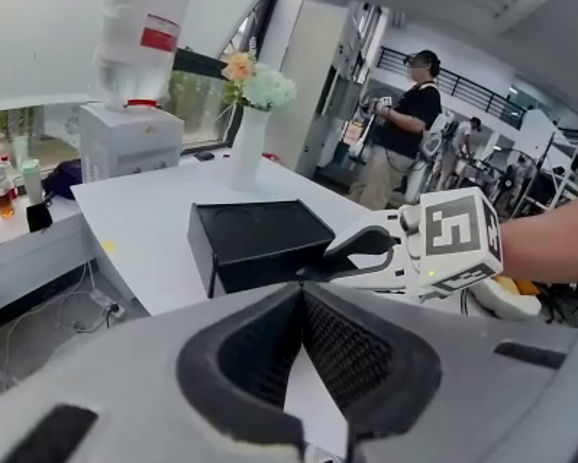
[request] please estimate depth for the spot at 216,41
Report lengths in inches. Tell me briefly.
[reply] Looks like 50.9 inches.
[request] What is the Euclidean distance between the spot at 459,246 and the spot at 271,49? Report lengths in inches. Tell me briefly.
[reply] Somewhere around 80.3 inches.
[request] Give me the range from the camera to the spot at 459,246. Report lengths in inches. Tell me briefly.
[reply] Depth: 6.3 inches.
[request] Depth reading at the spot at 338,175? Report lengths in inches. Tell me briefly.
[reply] Around 109.7 inches.
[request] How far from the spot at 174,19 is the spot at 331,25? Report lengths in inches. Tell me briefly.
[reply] About 54.9 inches, straight-line.
